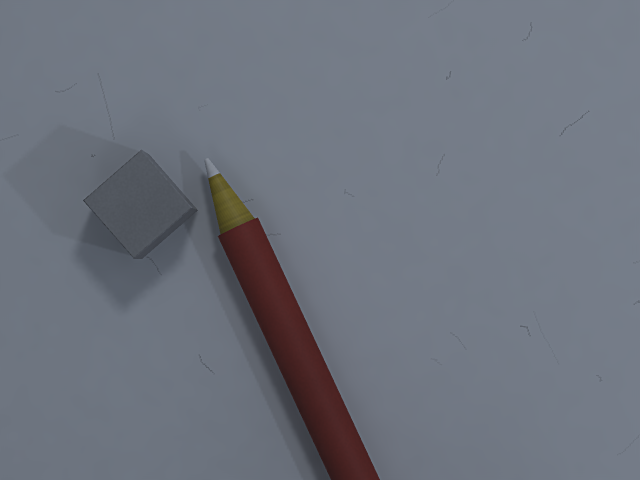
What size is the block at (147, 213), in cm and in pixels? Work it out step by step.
True size: about 2.6 cm
Edges: (113, 174), (167, 236)
Size in the image = sqrt((167 - 113)^2 + (236 - 174)^2) = 82 px
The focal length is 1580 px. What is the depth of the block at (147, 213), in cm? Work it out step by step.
Depth = focal length * true size / size in the image = 1580 * 2.6 / 82 = 50.1 cm
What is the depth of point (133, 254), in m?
0.475
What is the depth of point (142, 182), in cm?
47.5
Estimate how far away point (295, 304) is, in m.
0.488
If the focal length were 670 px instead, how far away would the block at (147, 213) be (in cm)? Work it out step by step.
Depth = focal length * true size / size in the image = 670 * 2.6 / 82 = 21.2 cm
